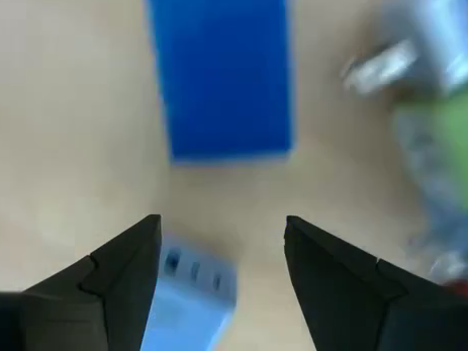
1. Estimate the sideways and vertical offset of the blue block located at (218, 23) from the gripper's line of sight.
Left: 3 millimetres, up: 62 millimetres.
